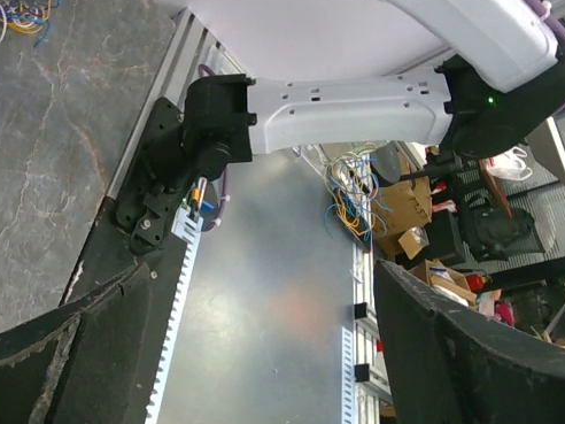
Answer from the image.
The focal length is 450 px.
Q: Can you tell if the spot at 193,337 is more than 40 inches away from the camera? Answer in JSON.
A: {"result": false}
Q: Which is the more distant of the spot at 287,251 and the spot at 409,8? Answer in JSON.
A: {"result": "spot at 287,251"}
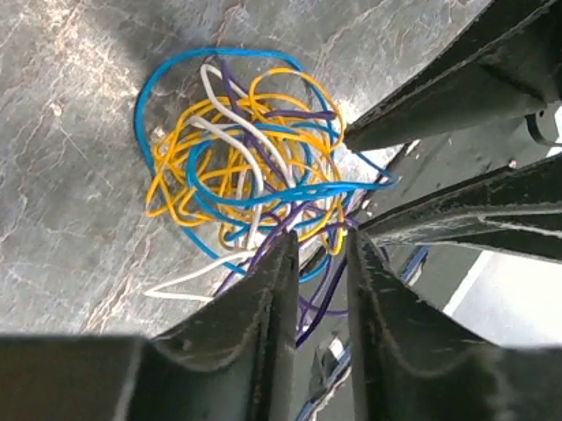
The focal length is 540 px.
Q: Can you tell if the spot at 505,263 is more than 9 inches away from the camera? Answer in JSON.
A: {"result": true}
Q: Which is the more distant of the spot at 258,123 and the spot at 319,344? Answer in JSON.
A: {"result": "spot at 319,344"}
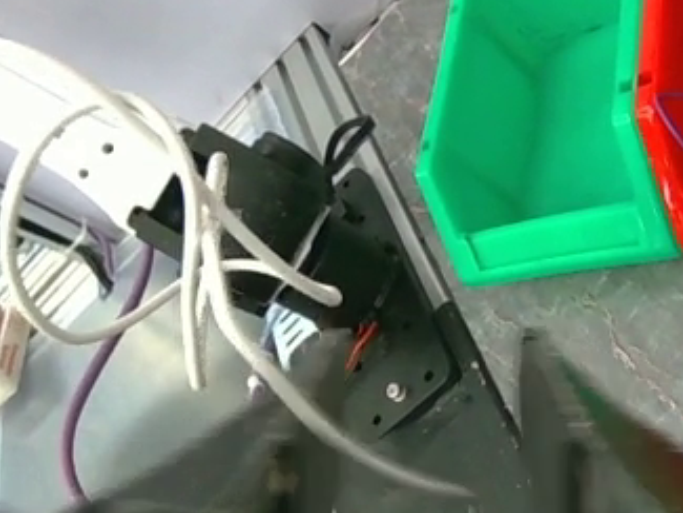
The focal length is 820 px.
Q: Can you tell if the spot at 83,442 is more than 37 inches away from the camera? Answer in JSON.
A: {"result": false}
Q: Which is the more distant of the spot at 316,383 and the spot at 536,289? Answer in JSON.
A: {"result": "spot at 536,289"}
